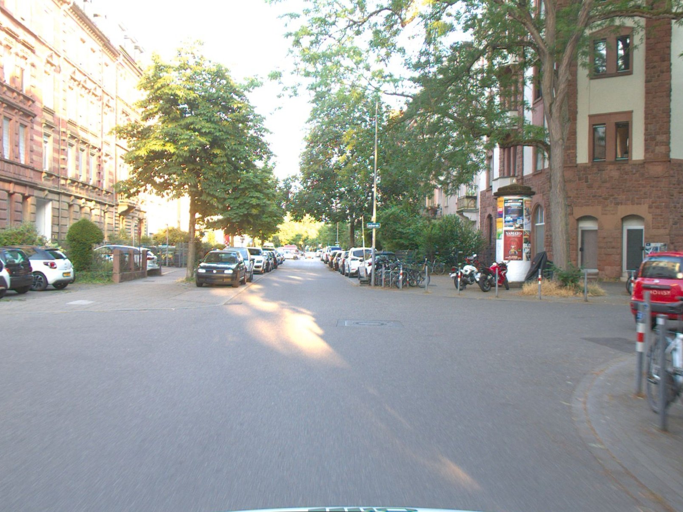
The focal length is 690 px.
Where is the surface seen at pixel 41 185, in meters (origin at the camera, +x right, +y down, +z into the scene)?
(-16.48, -3.66, 37.45)

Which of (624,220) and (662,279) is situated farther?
(624,220)

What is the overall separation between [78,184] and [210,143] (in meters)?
19.5

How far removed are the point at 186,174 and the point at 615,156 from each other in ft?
64.7

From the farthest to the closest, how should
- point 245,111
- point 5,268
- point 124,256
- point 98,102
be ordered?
point 98,102 → point 124,256 → point 245,111 → point 5,268

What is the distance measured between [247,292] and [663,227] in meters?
19.2

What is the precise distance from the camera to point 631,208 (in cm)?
3211

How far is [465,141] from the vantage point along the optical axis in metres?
30.9

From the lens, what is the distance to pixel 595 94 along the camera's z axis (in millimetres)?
32907

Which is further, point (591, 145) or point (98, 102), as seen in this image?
point (98, 102)

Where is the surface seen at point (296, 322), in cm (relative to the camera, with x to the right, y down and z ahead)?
(-89, 124, 1344)

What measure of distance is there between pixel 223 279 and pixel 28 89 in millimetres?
17389

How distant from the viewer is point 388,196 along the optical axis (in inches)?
2218

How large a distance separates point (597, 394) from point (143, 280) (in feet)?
85.4

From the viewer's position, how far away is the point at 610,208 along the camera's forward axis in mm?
32541

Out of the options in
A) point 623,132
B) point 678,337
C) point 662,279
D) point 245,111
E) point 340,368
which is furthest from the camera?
point 623,132

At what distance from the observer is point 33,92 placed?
36755 millimetres

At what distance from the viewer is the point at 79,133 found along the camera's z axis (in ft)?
144

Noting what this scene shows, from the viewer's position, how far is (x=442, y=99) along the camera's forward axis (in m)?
29.0

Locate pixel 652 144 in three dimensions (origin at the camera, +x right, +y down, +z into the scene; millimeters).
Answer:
(14075, -4794, 31503)

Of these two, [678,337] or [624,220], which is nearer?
[678,337]

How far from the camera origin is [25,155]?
119ft

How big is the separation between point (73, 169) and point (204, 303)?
2753 cm
